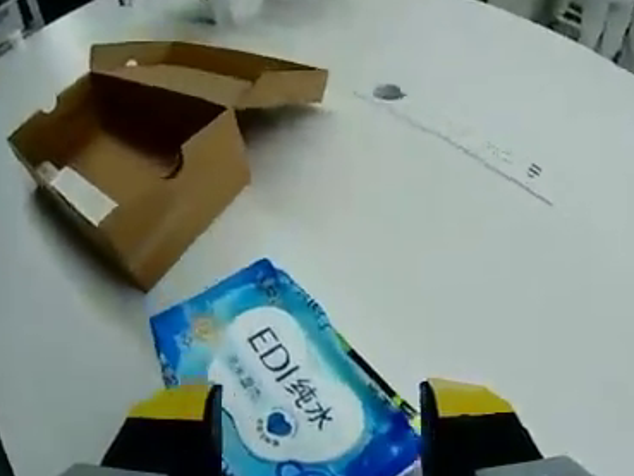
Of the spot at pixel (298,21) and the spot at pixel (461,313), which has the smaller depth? The spot at pixel (461,313).
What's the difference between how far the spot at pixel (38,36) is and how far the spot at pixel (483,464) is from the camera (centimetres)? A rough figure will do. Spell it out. Ninety-four centimetres.
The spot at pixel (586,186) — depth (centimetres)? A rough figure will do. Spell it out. Thirty-three centimetres.
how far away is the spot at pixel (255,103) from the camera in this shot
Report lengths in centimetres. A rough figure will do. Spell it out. Thirty centimetres.
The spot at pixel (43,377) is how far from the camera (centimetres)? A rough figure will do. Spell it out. Twenty-four centimetres.
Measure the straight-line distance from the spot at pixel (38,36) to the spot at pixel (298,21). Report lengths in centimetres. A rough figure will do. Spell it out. One hundred twenty-six centimetres.
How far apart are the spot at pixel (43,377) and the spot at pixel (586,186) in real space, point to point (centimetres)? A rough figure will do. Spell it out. Sixty centimetres.
